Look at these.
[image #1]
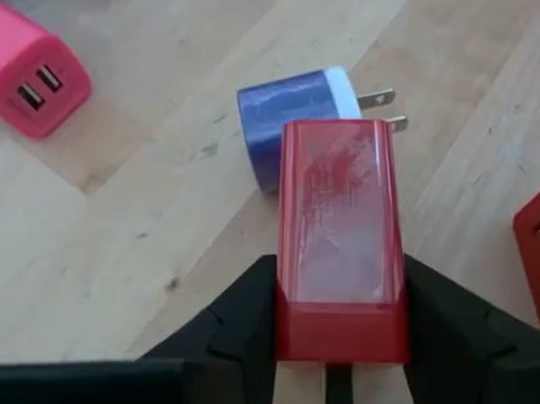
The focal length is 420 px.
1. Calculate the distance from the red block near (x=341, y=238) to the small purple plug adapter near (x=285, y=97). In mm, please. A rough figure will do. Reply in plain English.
Approximately 49 mm.
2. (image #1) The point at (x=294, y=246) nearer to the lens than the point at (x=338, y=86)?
yes
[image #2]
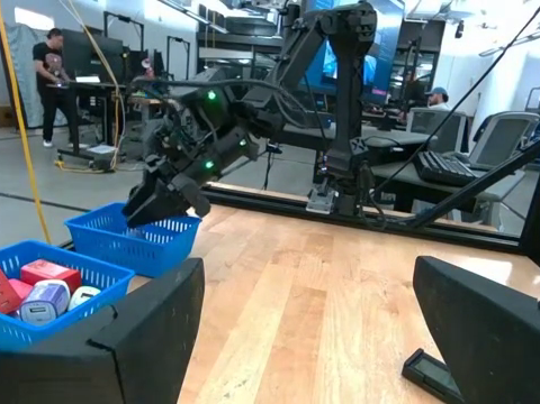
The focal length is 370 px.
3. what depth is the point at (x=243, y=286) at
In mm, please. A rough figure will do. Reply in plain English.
It's 480 mm away.
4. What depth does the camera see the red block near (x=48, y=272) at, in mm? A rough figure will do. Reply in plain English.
Close to 368 mm.
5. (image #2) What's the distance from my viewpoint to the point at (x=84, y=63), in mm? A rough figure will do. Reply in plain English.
That's 3658 mm.
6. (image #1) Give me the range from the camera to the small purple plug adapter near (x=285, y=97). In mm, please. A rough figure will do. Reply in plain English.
The camera is 118 mm from the small purple plug adapter near (x=285, y=97).
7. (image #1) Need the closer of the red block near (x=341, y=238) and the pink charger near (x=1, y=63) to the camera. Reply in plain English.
The red block is closest.
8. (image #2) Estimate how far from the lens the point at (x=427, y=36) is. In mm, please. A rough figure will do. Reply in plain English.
Roughly 3902 mm from the viewpoint.
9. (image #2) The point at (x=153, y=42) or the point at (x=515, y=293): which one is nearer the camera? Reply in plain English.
It's the point at (x=515, y=293).
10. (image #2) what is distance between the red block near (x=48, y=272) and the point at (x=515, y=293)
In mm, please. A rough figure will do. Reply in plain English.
About 405 mm, straight-line.
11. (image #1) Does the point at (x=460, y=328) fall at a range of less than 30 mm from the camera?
no
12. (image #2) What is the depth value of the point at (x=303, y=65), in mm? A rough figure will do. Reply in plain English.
It's roughly 570 mm from the lens.
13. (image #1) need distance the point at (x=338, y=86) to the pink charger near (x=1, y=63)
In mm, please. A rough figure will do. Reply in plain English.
Close to 106 mm.
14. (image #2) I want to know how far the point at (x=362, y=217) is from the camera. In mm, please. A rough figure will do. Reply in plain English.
The point at (x=362, y=217) sits about 741 mm away.
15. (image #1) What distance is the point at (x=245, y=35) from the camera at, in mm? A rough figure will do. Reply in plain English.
About 171 mm from the camera.
